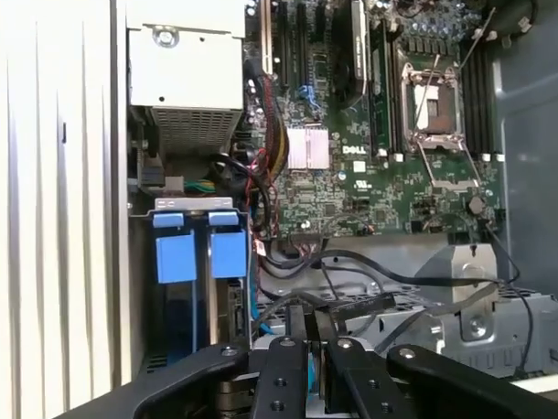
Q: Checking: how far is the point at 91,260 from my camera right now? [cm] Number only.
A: 34.3
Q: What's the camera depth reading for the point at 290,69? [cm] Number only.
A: 37.0
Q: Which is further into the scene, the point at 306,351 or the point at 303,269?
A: point at 303,269
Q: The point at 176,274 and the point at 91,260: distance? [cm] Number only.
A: 18.3
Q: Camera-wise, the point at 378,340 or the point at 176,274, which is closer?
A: point at 176,274
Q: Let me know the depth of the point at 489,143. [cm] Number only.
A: 42.3
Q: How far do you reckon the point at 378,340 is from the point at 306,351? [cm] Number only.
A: 21.2
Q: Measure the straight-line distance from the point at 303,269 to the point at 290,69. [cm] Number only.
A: 20.3
